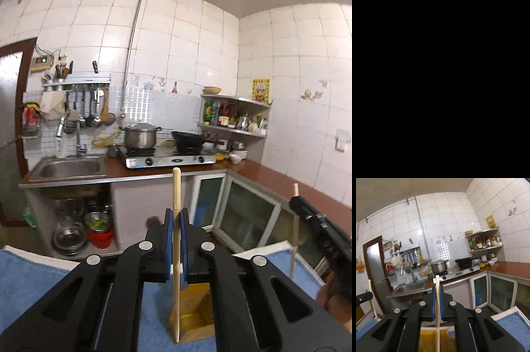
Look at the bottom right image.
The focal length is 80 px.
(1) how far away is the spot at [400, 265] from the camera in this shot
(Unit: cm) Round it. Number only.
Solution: 133
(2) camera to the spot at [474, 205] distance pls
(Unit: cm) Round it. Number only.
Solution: 155
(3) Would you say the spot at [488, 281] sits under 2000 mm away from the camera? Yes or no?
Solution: yes
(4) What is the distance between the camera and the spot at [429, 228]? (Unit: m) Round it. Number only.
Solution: 1.51
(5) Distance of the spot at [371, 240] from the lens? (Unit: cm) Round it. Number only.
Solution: 130
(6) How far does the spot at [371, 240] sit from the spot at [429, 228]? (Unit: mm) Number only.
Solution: 1405
